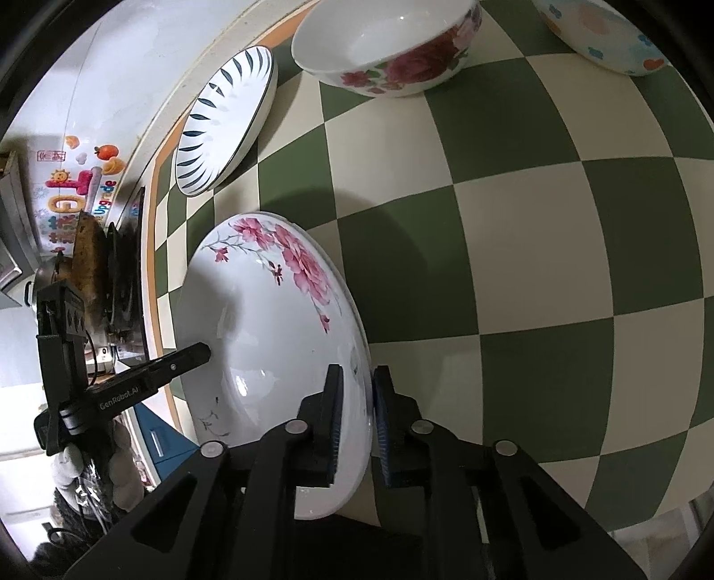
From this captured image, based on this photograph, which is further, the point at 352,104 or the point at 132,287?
the point at 132,287

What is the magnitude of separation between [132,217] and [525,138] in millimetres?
697

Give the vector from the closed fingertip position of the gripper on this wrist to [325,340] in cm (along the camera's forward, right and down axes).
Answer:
(2.6, -1.9, -1.5)

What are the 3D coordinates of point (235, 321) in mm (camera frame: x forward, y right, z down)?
(203, -95, 16)

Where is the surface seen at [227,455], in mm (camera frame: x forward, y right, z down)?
(63, -36, 43)

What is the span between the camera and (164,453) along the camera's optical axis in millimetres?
861

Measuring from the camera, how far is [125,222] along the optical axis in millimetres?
494

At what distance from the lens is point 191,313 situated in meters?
0.208

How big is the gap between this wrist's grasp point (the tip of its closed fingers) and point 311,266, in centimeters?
6.0

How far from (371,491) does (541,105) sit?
27.4 cm

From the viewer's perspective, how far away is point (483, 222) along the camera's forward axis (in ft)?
0.407

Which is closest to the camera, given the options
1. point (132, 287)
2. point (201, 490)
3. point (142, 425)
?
point (201, 490)

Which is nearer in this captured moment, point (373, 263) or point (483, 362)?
point (483, 362)

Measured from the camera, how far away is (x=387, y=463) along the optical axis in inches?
2.62

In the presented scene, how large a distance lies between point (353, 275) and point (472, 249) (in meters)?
0.072

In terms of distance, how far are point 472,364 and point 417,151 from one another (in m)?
0.121

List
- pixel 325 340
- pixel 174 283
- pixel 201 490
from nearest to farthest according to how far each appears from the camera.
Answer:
1. pixel 201 490
2. pixel 325 340
3. pixel 174 283

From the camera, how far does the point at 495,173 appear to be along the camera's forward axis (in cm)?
11.7

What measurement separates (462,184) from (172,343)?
1.302ft

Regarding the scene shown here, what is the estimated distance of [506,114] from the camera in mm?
108

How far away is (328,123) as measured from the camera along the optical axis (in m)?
0.168

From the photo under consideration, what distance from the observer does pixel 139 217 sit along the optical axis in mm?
417

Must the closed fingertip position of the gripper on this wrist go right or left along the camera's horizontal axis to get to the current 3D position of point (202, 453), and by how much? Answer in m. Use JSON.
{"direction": "left", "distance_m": 0.044}

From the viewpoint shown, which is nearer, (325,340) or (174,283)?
(325,340)

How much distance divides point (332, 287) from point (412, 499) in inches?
6.08

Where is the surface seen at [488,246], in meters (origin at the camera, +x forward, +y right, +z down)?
(0.124, 0.065, -0.027)

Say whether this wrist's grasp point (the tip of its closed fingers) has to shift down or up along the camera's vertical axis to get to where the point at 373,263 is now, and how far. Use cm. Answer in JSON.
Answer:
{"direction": "up", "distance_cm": 5.9}
